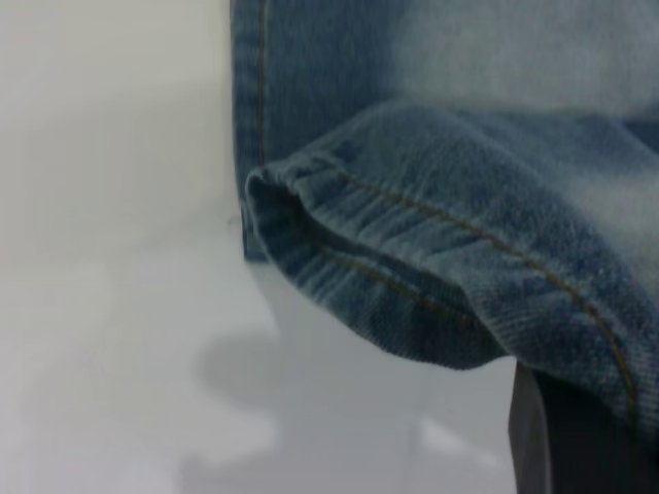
What distance separates the surface at 416,77 from the camera in meters?
0.319 meters
Quick one: depth of the surface at 562,362 in meters?
0.116 meters
Distance of the surface at 459,41 from the lens in meters?
0.325 meters
how far away is the surface at 155,468 from the camera in this shot
[meters]
0.284 meters
how far is the surface at 155,468 from the surface at 40,45 in real life
[meters]
0.217 meters
How far does the surface at 40,45 lie from the point of view of this shot in meters?
0.322 meters
What's the distance to the surface at 38,115 from the camera position in meters?
0.315 meters
